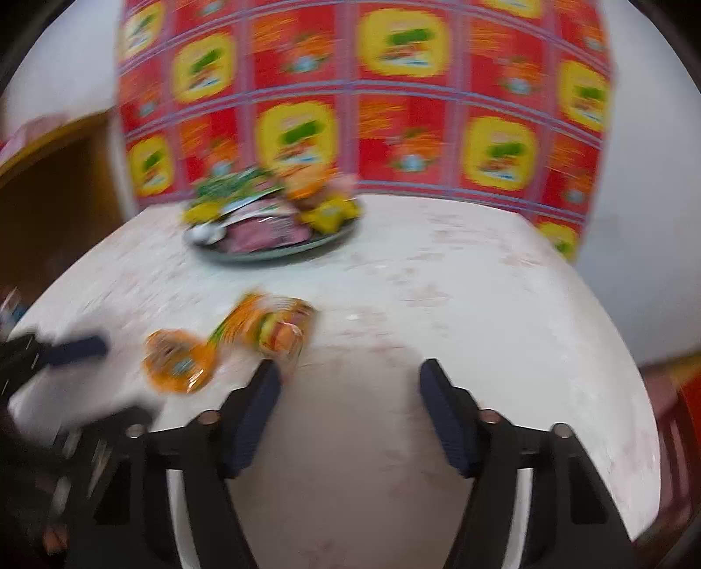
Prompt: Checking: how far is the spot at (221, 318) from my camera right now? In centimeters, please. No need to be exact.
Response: 16 centimeters

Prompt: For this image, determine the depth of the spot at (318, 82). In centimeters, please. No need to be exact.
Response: 28 centimeters

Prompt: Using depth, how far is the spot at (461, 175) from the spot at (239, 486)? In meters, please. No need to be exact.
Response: 0.41 meters

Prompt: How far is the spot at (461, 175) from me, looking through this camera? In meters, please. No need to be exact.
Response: 0.34 meters

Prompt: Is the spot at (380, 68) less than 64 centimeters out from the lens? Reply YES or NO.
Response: YES

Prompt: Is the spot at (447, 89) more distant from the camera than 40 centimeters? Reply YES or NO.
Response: NO

